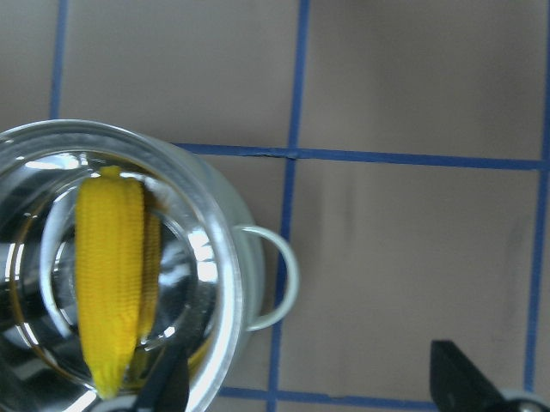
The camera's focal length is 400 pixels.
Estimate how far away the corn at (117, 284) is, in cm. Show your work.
True span ≈ 18.4 cm
Edges: (117, 166), (117, 392)
Span in pixels = 392 − 166 = 226 px
Depth = focal length × true span ÷ span in pixels = 400 × 18.4 ÷ 226 = 32.6 cm
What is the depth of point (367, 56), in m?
0.385
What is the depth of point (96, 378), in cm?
31.8
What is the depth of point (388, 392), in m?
0.381
